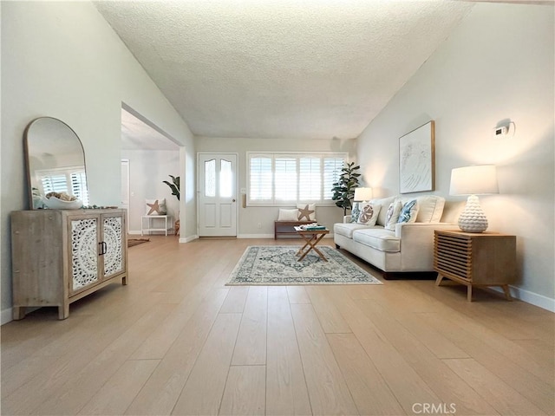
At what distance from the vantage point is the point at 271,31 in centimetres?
266

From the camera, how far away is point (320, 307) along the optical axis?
1821mm

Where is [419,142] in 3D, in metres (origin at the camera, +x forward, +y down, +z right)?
(3.36, -0.91, 1.98)

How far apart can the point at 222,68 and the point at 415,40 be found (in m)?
2.44

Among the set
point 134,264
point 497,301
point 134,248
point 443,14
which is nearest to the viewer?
point 497,301

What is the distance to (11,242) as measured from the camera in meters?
1.58

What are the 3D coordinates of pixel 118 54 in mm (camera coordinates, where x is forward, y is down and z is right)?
(2703, -1733, -1791)

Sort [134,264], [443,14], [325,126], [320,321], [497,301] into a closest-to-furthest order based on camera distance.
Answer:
1. [320,321]
2. [497,301]
3. [443,14]
4. [134,264]
5. [325,126]

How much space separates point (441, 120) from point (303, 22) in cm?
202

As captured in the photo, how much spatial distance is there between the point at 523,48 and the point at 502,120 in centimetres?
55

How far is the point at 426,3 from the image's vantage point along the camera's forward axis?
7.80 feet

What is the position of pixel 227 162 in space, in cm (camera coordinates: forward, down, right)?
(591, -112, -123)

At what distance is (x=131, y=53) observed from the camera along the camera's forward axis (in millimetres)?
2955

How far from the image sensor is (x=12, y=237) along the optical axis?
157 cm

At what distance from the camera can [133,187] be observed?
6645 millimetres

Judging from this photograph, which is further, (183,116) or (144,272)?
(183,116)

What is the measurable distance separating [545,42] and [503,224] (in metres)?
1.45

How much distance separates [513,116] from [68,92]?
3.84 m

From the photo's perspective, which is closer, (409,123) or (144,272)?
(144,272)

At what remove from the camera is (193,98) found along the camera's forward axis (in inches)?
161

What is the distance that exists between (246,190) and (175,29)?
365cm

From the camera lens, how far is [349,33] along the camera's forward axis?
8.78 feet

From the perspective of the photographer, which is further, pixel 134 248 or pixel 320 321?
pixel 134 248
